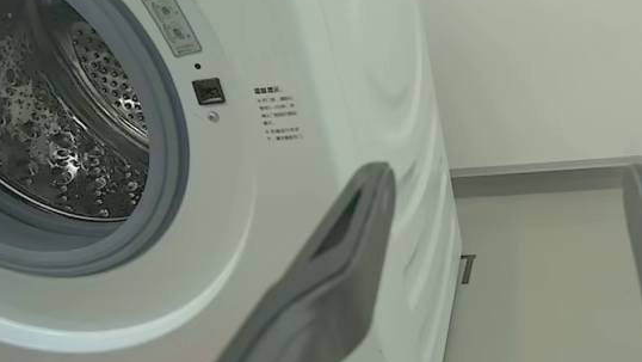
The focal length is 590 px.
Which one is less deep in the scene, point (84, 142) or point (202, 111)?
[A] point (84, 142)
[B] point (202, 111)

B

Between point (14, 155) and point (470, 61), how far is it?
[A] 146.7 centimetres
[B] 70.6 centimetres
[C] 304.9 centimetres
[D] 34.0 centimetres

B

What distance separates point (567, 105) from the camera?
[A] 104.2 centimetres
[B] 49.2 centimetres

A

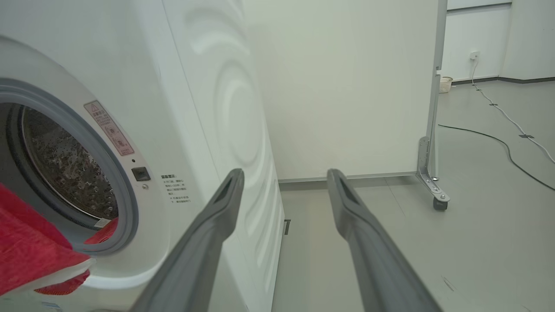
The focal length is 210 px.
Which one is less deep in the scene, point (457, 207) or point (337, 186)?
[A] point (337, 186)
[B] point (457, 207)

A

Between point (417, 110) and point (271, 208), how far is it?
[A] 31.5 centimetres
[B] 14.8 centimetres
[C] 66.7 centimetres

C

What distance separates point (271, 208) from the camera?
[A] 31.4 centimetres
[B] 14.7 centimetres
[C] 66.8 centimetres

C

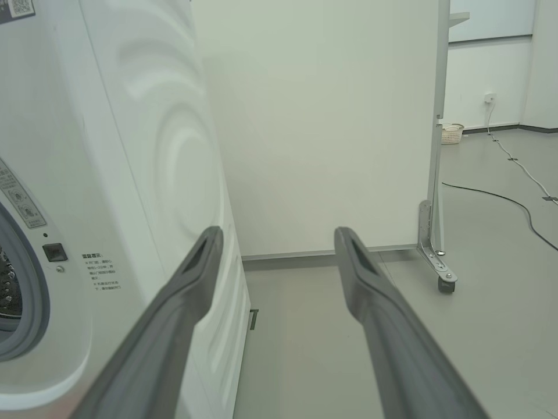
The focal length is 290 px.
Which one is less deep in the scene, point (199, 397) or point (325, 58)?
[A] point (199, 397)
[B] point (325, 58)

A

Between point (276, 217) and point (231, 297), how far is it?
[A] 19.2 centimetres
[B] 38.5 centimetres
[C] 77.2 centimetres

B

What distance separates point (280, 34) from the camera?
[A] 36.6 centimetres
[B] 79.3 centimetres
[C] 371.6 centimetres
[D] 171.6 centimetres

B

